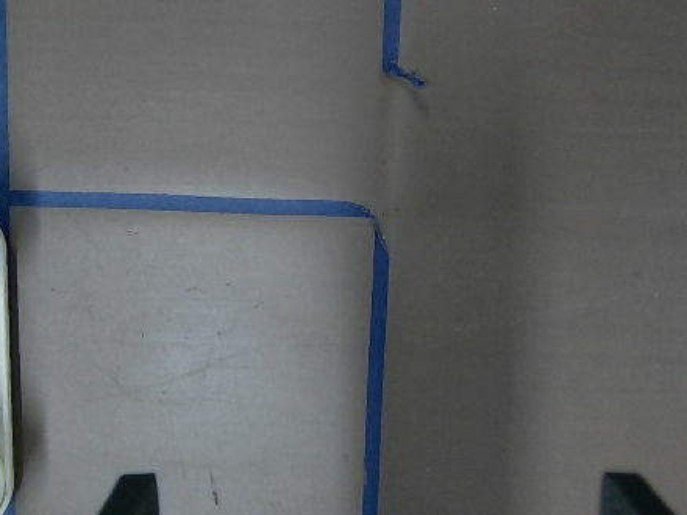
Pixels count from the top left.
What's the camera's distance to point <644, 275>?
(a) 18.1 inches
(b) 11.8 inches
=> a
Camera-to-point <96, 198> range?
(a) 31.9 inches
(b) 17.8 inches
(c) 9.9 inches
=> b
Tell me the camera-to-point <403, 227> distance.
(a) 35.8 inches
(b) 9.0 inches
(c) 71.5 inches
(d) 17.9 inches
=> d
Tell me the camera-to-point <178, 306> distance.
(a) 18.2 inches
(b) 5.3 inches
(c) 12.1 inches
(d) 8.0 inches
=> a
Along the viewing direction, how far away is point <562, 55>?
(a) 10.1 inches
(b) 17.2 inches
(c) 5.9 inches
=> b
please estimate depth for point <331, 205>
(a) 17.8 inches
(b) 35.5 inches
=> a
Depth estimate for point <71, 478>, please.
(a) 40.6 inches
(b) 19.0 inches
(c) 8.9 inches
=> b
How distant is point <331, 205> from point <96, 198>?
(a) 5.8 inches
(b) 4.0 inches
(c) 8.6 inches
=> a
